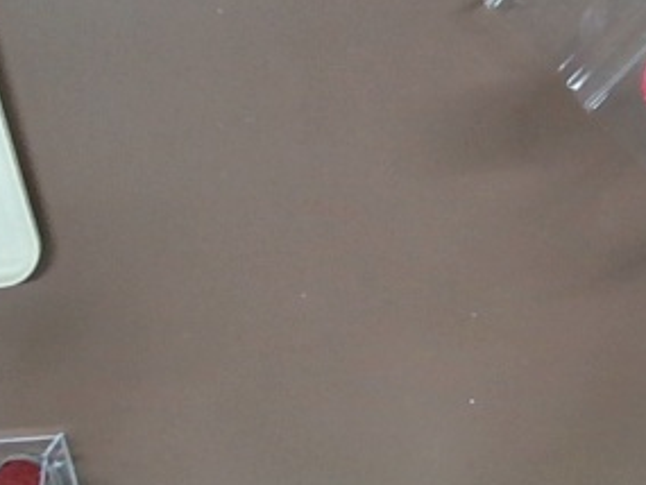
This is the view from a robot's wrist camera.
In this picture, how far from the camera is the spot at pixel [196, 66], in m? 0.62 m
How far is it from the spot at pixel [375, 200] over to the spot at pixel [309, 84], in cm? 9 cm
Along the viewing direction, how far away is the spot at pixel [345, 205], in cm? 64 cm
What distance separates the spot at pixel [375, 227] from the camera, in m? 0.64 m
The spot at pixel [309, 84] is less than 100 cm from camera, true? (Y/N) Y
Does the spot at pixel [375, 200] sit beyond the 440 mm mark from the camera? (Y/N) Y
